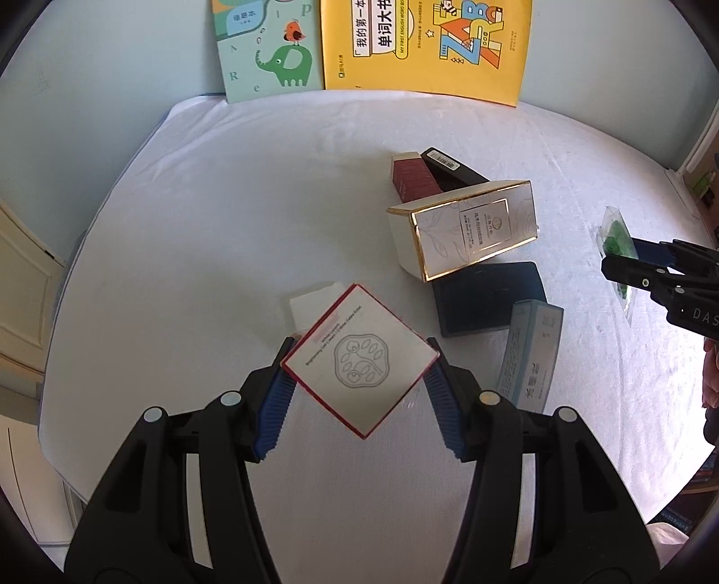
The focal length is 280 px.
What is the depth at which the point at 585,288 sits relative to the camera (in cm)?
19.9

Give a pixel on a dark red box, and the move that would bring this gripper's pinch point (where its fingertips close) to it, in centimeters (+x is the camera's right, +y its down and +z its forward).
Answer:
(411,178), offset (4.3, -12.2, 8.9)

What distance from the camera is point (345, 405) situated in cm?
7.8

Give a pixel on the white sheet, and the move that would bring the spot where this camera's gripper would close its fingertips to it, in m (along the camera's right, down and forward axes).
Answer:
(225,225), offset (-0.129, -0.088, 0.107)

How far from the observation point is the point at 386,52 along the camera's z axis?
0.994 feet

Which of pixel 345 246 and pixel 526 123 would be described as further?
pixel 526 123

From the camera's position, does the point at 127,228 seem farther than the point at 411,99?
No

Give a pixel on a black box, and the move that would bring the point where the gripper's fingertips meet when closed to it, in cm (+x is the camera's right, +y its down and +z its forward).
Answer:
(450, 169), offset (8.1, -13.7, 9.9)

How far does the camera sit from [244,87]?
34.5 cm

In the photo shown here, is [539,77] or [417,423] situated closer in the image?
[417,423]

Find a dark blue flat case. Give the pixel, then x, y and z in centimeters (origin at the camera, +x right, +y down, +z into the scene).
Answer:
(490, 297), at (9.0, 1.1, 17.9)

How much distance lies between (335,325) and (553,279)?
8.46 inches

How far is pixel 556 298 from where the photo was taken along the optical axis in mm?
196

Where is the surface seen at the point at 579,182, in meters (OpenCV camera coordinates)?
(0.290, -0.132, 0.265)

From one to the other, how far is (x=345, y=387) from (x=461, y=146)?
0.305 metres

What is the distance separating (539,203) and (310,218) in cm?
23.7

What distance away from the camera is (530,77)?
1.039 feet

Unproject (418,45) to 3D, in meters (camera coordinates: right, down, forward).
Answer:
(0.083, -0.346, 0.290)

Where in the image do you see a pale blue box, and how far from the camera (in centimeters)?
[530, 355], 14.1 centimeters

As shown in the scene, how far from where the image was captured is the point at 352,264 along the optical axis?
0.704 ft

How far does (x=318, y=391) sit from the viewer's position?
0.079 m

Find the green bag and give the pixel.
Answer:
[614, 236]

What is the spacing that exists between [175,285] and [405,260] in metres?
0.200
